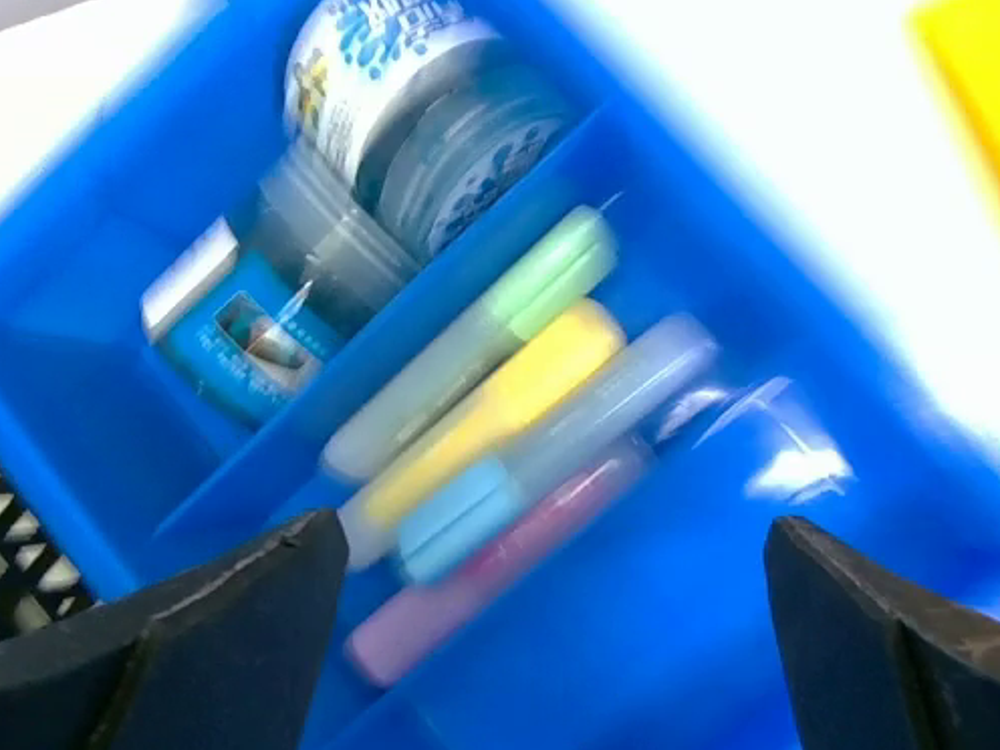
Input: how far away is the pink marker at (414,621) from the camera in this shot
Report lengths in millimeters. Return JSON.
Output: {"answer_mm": 256}
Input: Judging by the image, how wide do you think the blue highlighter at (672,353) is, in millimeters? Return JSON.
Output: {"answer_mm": 19}
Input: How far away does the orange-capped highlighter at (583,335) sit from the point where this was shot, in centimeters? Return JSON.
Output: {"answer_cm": 25}
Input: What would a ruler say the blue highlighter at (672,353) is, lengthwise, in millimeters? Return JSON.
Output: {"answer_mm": 119}
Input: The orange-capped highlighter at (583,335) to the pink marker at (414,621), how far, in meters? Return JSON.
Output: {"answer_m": 0.11}
